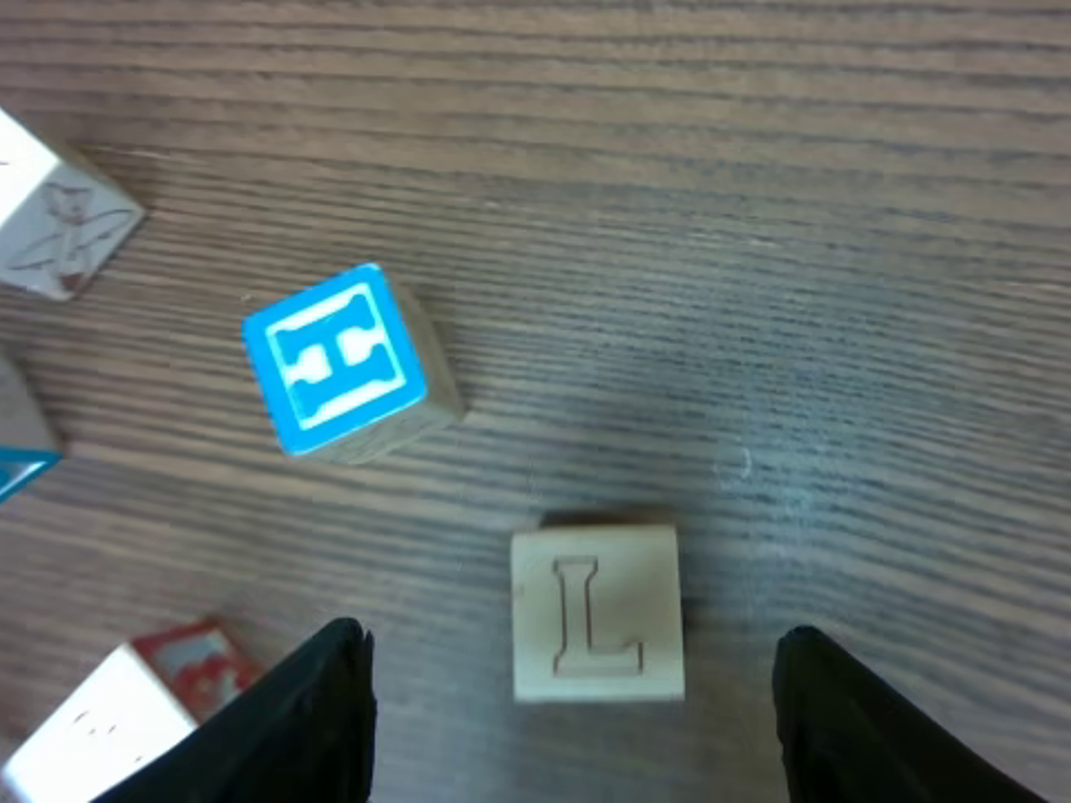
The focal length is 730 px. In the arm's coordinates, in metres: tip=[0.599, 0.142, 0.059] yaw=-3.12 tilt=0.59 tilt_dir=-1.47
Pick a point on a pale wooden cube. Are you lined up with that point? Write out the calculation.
Pale wooden cube: pixel (1, 197)
Going straight down, the gripper lands at: (601, 626)
Offset right in the image ≈ -0.127 m
Offset up in the image ≈ 0.085 m
Image right, in the arm's axes = (cos(yaw), sin(yaw)) = (cos(-3.12), sin(-3.12)) = (-1.000, -0.022)
Image up, in the arm's axes = (-sin(yaw), cos(yaw)) = (0.022, -1.000)
Move = offset right × image right + offset up × image up = -0.127 × (-1.000, -0.022) + 0.085 × (0.022, -1.000) = (0.129, -0.082) m
Goal = tip + move = (0.599, 0.142) + (0.129, -0.082) = (0.728, 0.060) m
Length of the move = √(0.129² + (-0.082)²) = 0.153 m
Lined up (within 0.02 m)? 0.153 ≥ 0.02, so no
